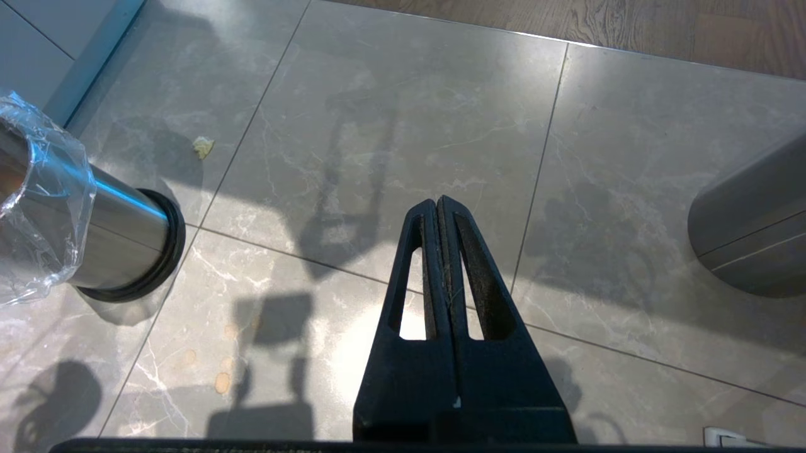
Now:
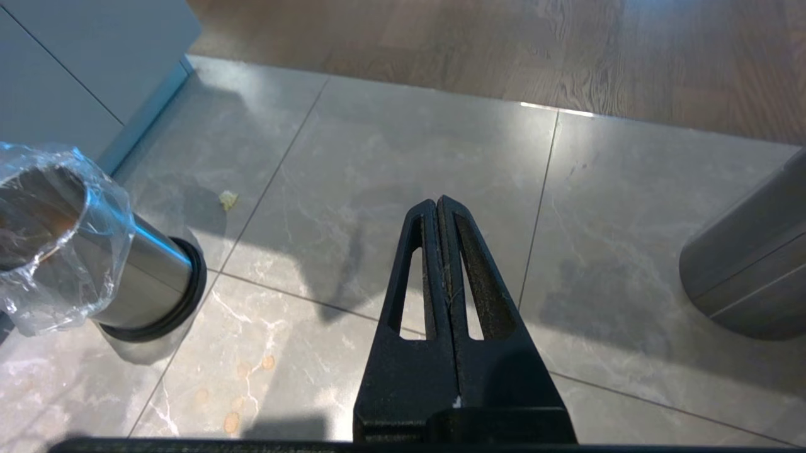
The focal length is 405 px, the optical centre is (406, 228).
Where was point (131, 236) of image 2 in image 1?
[92, 196]
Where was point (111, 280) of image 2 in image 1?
[74, 246]
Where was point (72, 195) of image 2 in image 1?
[17, 149]
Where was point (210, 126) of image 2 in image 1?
[177, 60]
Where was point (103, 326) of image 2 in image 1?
[78, 287]
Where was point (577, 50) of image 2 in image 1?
out of view
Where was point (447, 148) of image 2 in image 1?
[443, 87]
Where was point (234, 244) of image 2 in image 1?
[213, 196]
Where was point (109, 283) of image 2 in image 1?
[73, 249]
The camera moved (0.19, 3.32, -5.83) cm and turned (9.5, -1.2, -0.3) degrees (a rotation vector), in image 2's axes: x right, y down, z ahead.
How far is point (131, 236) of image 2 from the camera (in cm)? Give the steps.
In image 1: (92, 196)
Lens distortion: small
Without the rotation = (92, 196) rotated by (-9.5, 1.2, 0.3) degrees = (105, 262)
Shift in x = 105 - 131 = -26 px
Pixels from centre = 105 - 406 = -301 px
Depth = (focal length * move right - pixels from centre * move ahead) / shift = (405 * 0.19 - (-301) * (-5.83)) / (-26) = (76.95 - 1754.83) / (-26) = -1677.88 / (-26) = 64.5 cm
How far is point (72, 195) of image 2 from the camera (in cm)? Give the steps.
In image 1: (17, 149)
Lens distortion: too large to triangulate
Depth by eye ~ 64.1 cm
